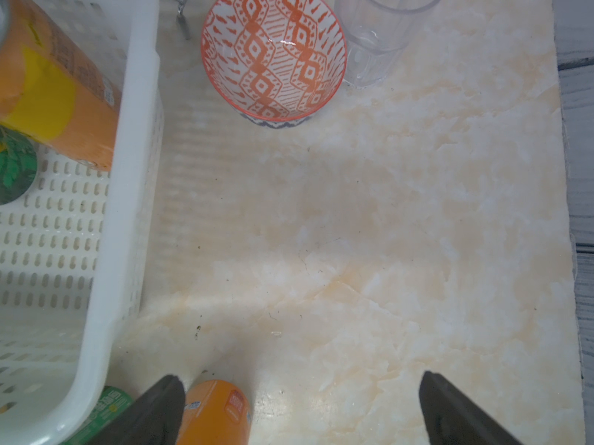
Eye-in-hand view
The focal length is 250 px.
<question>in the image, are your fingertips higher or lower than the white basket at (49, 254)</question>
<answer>lower</answer>
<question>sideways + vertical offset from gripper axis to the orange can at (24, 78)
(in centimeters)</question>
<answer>14.2 to the left and 9.8 up</answer>
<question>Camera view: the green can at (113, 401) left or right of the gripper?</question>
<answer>left</answer>
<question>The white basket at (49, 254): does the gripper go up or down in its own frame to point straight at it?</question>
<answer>down</answer>
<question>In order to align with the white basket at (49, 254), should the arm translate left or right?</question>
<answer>left</answer>
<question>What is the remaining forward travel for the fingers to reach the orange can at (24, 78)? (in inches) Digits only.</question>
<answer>3.2</answer>
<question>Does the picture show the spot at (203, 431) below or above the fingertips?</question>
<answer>below</answer>
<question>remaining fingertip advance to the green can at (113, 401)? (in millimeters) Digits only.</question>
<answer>56</answer>
